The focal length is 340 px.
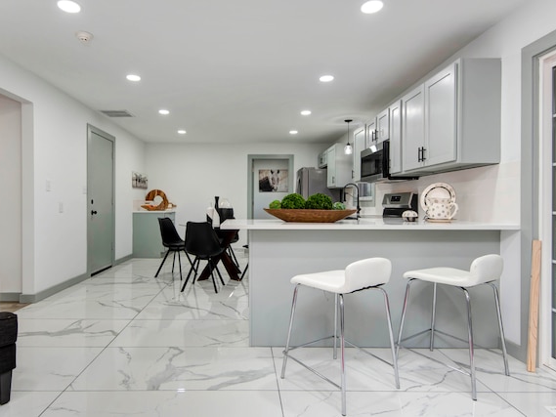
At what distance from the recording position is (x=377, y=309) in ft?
7.98

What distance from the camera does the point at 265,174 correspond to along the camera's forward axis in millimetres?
7514

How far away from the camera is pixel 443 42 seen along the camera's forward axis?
110 inches

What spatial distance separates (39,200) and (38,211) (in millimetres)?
114

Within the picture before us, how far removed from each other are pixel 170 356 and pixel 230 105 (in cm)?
322

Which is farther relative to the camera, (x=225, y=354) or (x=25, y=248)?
(x=25, y=248)

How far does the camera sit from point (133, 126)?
18.5 feet

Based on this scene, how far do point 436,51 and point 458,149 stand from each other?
1075mm

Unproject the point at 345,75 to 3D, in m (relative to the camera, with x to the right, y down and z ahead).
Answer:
(0.68, -1.34, 3.48)

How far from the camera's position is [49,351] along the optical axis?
2.28 metres

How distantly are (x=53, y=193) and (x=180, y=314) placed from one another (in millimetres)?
2093

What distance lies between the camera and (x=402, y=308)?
2440 mm

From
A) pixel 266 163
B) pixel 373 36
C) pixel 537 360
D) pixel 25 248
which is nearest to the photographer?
pixel 537 360

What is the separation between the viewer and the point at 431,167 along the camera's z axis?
2.81 meters

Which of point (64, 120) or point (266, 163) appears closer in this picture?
point (64, 120)

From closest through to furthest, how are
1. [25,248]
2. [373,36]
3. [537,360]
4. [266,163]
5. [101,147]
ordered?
[537,360] → [373,36] → [25,248] → [101,147] → [266,163]

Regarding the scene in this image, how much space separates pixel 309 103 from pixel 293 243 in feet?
8.40

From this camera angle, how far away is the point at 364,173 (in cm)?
421

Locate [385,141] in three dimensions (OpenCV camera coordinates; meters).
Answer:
(1.11, -0.70, 3.59)

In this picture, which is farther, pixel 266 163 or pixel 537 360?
pixel 266 163

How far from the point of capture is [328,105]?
4.50 metres

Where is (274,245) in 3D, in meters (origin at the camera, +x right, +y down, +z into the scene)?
(-0.03, 0.26, 2.38)

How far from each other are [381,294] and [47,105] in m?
3.86
